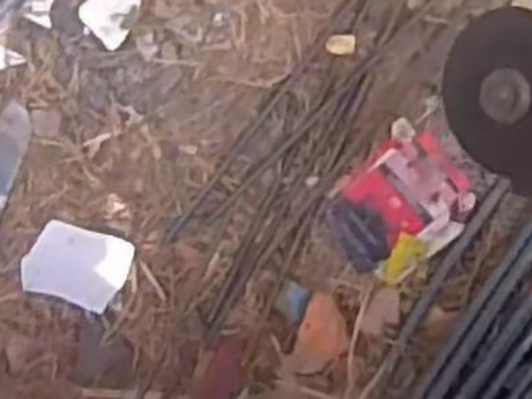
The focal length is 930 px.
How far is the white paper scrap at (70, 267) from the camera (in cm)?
70.6
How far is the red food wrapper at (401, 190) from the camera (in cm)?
72.3
